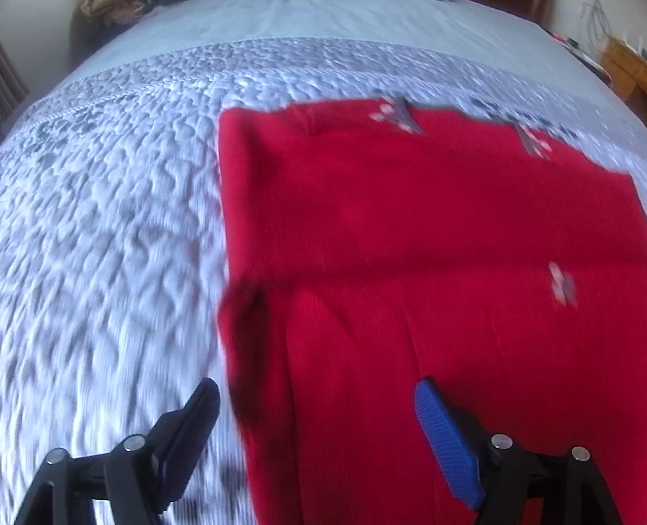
* **measured depth of the point at (323, 271):** 15.3 centimeters
* **farthest of the point at (88, 138) and the point at (456, 305):** The point at (88, 138)
* **spatial distance the point at (457, 366) to the point at (553, 247):** 13.0 centimeters
* **the point at (323, 271) distance from the point at (252, 147):** 10.4 centimeters
